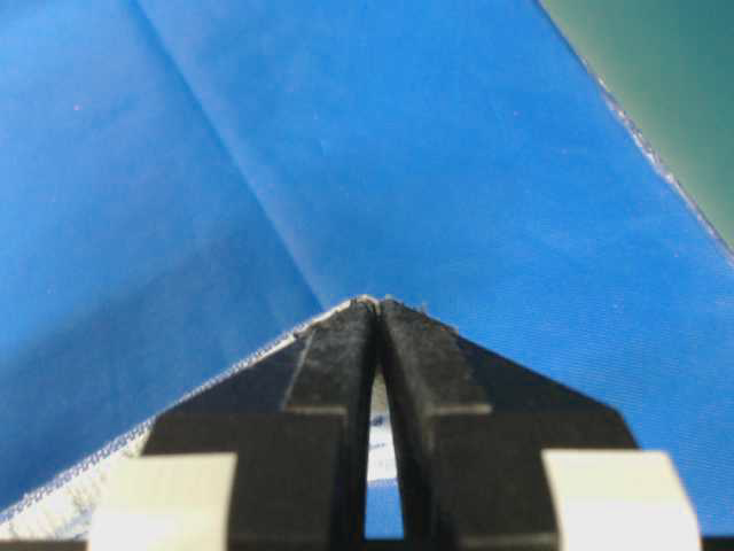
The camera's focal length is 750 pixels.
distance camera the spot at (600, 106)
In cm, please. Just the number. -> 35.7
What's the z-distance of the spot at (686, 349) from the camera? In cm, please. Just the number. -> 31.9
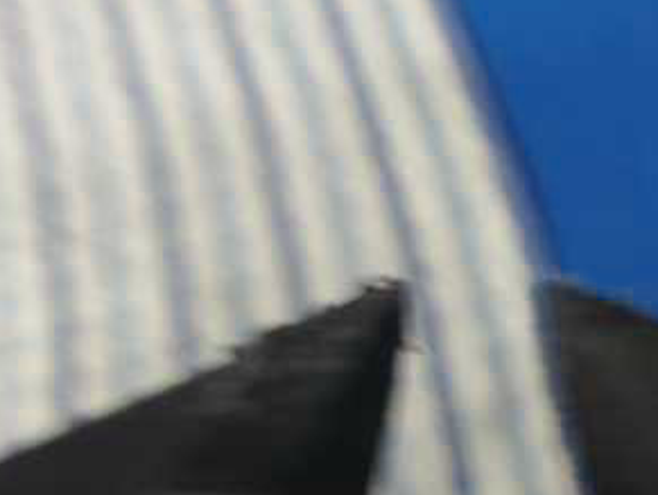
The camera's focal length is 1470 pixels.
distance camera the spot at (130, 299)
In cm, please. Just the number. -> 34.6
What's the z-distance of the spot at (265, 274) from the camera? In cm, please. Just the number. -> 34.5
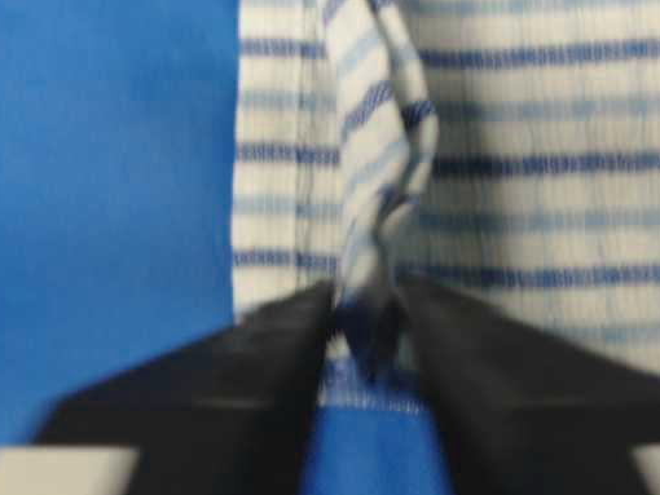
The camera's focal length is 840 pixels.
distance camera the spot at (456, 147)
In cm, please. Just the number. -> 20.7
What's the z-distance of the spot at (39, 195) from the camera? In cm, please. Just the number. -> 22.3
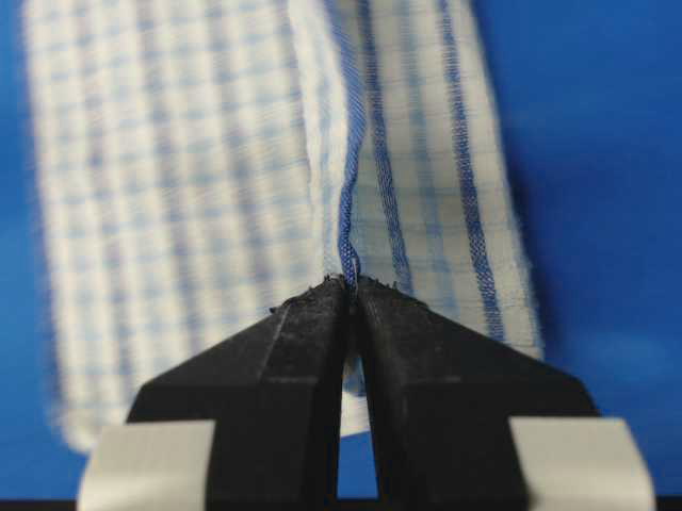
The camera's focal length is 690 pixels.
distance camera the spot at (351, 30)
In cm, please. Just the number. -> 25.2
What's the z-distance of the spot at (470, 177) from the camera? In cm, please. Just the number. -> 23.6
